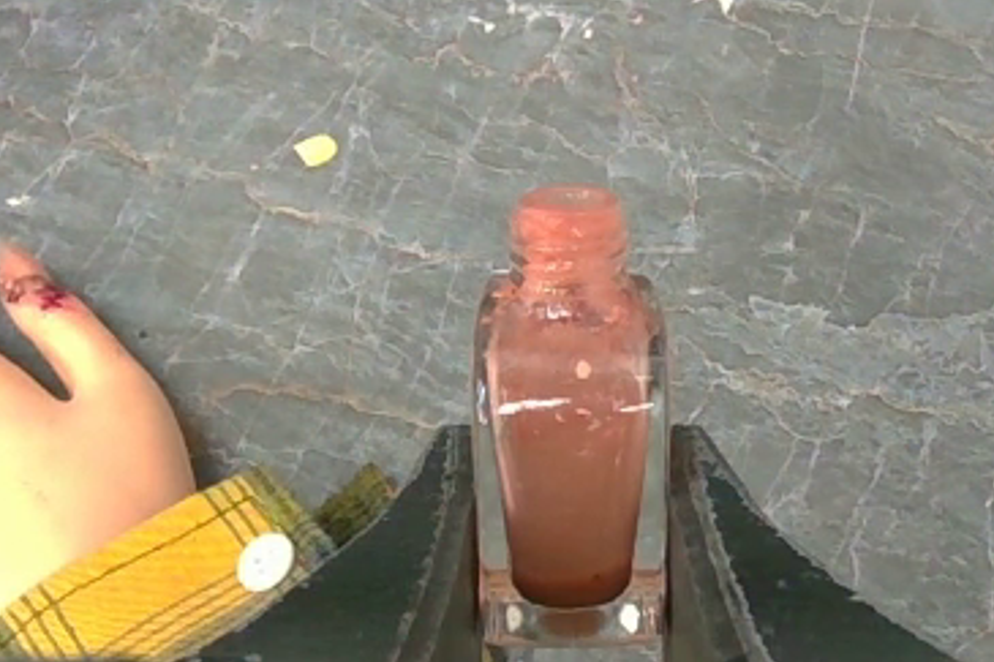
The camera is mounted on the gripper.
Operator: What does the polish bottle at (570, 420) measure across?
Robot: About 1.9 centimetres.
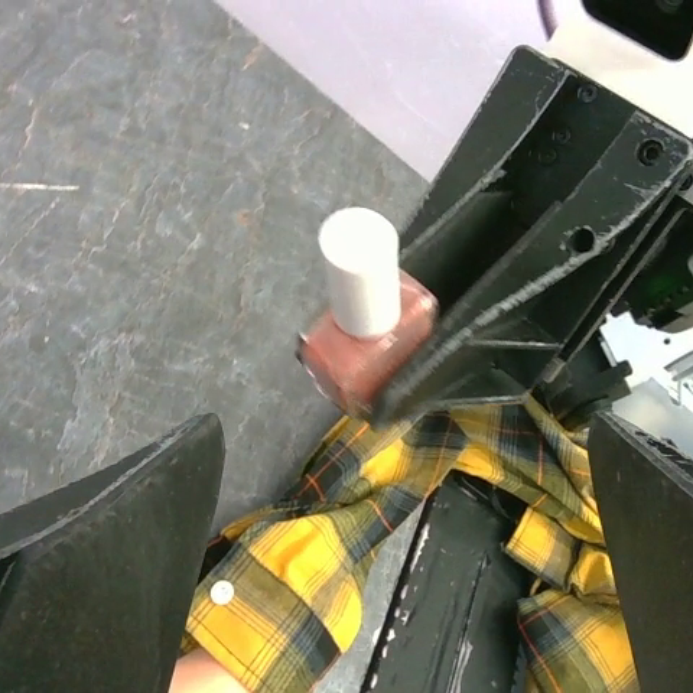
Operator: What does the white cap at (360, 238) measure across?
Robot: About 1.5 centimetres.
